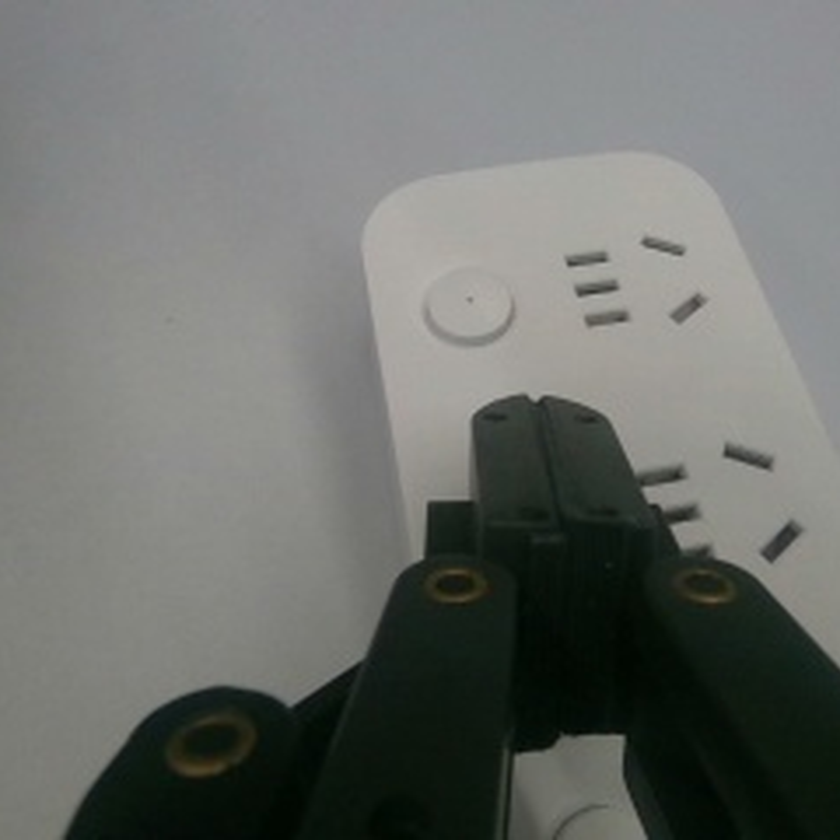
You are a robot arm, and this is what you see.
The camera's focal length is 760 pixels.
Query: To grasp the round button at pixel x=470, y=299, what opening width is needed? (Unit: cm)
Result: 1.5
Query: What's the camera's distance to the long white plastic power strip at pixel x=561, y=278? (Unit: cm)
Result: 13.3
